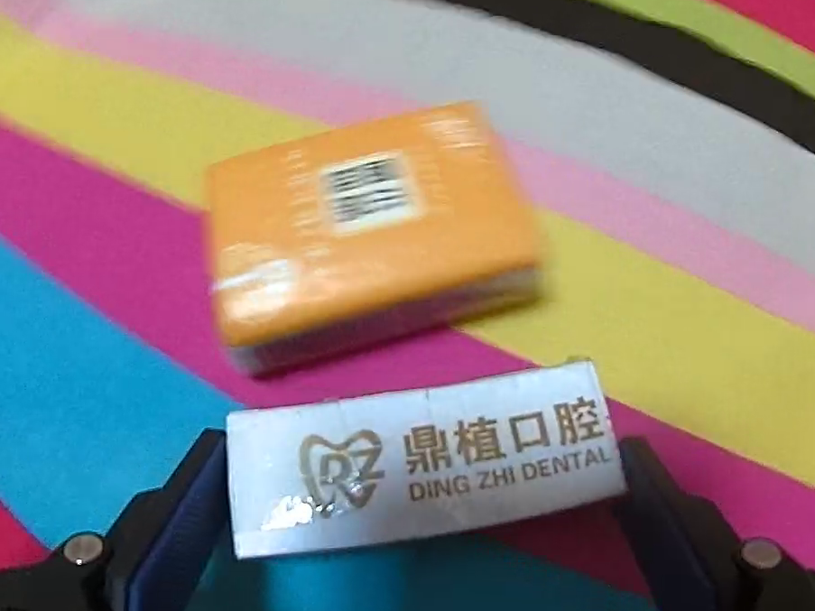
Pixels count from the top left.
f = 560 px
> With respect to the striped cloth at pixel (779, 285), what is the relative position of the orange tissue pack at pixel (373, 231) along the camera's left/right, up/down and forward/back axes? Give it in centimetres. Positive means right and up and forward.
-11.5, +1.1, -2.6
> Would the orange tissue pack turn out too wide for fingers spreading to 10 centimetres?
nope
